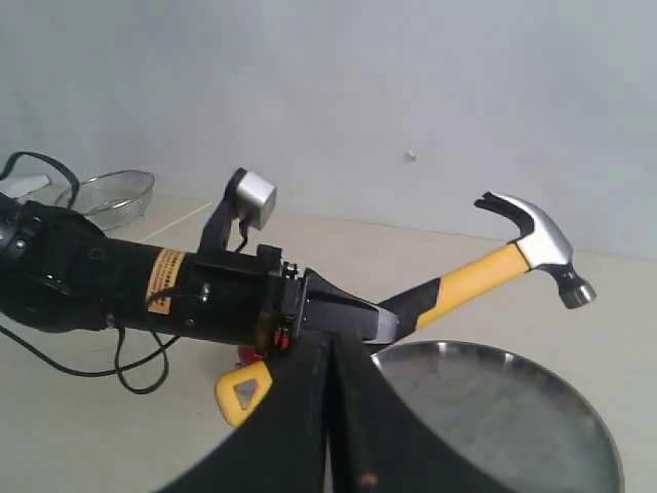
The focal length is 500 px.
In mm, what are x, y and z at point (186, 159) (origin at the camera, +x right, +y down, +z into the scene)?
(-267, -124, 961)

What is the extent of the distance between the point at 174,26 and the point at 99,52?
0.641 feet

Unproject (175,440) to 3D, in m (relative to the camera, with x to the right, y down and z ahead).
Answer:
(-0.147, 0.207, 0.492)

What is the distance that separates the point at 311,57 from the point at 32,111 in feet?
2.327

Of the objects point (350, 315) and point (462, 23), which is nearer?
point (350, 315)

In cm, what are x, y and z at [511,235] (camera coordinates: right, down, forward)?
(26.3, 1.5, 72.6)

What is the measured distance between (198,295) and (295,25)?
508 millimetres

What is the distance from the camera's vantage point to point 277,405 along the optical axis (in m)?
0.083

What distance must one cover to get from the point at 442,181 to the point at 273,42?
0.319 meters

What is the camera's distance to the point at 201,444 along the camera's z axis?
1.578 feet

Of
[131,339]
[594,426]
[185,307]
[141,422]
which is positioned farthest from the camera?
[131,339]

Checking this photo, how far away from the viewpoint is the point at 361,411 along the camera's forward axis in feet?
0.268

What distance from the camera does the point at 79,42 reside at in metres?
0.916

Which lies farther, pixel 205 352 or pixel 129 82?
pixel 129 82

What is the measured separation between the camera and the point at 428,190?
0.758m

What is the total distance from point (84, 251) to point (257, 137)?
552mm

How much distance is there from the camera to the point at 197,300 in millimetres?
320

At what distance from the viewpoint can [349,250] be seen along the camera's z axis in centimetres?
78.5

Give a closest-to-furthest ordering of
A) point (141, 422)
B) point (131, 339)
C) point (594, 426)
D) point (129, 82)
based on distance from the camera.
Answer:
1. point (594, 426)
2. point (141, 422)
3. point (131, 339)
4. point (129, 82)

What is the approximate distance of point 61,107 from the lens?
1040mm

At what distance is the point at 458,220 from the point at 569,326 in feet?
0.806

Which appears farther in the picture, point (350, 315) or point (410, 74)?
point (410, 74)

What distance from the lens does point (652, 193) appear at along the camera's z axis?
0.606m
